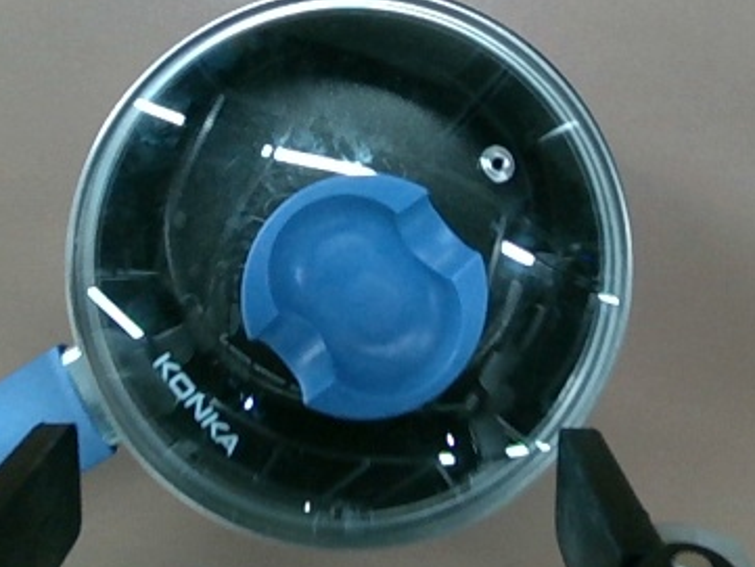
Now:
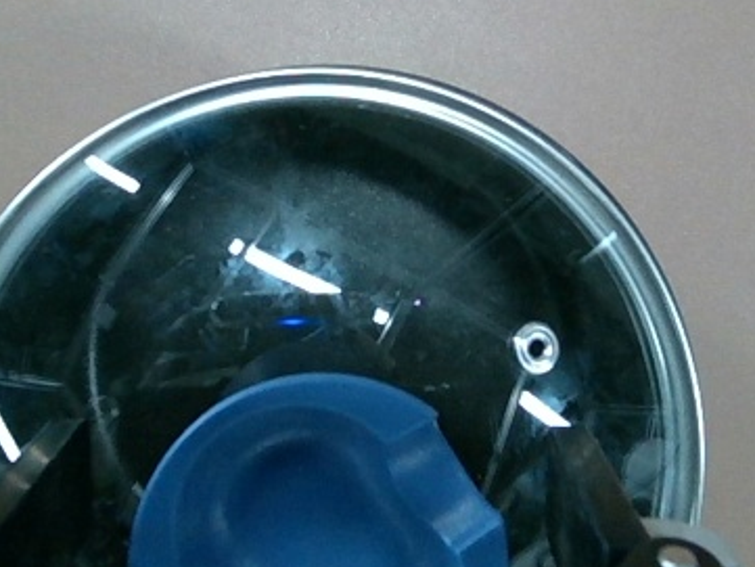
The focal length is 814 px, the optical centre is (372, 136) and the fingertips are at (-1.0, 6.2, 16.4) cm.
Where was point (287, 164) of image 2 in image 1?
[299, 81]
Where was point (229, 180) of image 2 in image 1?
[254, 101]
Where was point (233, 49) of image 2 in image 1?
out of view
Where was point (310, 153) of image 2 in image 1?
[317, 70]
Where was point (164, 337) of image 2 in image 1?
[224, 233]
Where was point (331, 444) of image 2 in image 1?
[363, 217]
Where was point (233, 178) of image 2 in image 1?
[258, 98]
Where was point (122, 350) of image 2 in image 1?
[194, 242]
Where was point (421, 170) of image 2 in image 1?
[405, 74]
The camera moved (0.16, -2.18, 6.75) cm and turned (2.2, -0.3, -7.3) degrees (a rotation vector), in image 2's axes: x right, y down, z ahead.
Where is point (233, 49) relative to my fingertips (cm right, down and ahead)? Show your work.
Match in image 1: out of view, so can't triangulate
Depth by eye ≈ 26.0 cm
Right of the camera = (x - centre x) × depth / focal length = (233 - 372) × 26.0 / 814 = -4.4 cm
Down from the camera = (y - centre y) × depth / focal length = (49 - 136) × 26.0 / 814 = -2.8 cm
Offset = (right, down, depth) - fingertips = (-4.4, -2.8, 26.0) - (-1.0, 6.2, 16.4) = (-3.4, -9.0, 9.6) cm
Is that point where the fingertips would close? no
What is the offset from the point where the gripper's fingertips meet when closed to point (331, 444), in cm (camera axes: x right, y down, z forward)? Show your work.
Match in image 1: (363, 217)
Lens distortion: small
Without the rotation = (363, 217) rotated by (-2.2, 0.3, 7.3) degrees = (355, 247)
Disparity in y = 247 - 444 = -197 px
Pixels from centre = 247 - 136 = 111 px
Depth = (focal length × move down - pixels from centre × move ahead) / disparity = (814 × (-2.18) - 111 × 6.75) / (-197) = (-1774.52 - 749.25) / (-197) = -2523.77 / (-197) = 12.8 cm
Right of the camera = (x - centre x) × depth / focal length = (331 - 372) × 12.8 / 814 = -0.6 cm
Down from the camera = (y - centre y) × depth / focal length = (444 - 136) × 12.8 / 814 = 4.8 cm
Offset = (right, down, depth) - fingertips = (-0.6, 4.8, 12.8) - (-1.0, 6.2, 16.4) = (0.4, -1.4, -3.6) cm
Is that point where the fingertips would close? maybe
